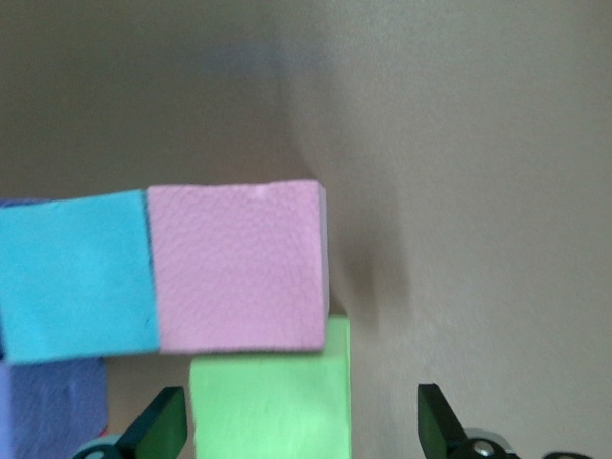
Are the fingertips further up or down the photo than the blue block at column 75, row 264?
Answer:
down
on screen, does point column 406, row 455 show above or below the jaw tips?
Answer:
below
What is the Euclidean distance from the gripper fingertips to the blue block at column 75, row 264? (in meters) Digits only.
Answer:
0.099
